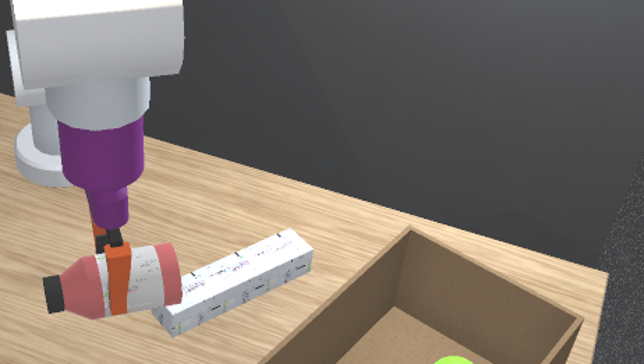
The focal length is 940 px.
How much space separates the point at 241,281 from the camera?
1.04m

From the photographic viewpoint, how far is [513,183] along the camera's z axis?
143.1 cm

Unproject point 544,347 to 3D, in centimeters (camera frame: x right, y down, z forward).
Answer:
(22.5, 16.9, 97.8)

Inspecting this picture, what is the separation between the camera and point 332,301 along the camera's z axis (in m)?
0.92

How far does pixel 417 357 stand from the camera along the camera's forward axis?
40.44 inches

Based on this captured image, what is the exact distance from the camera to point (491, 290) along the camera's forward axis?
0.98m

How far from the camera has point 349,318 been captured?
978mm

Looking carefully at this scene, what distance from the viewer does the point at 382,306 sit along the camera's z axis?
3.447 feet

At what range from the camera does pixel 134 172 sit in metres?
0.67

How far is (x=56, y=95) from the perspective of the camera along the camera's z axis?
0.61m
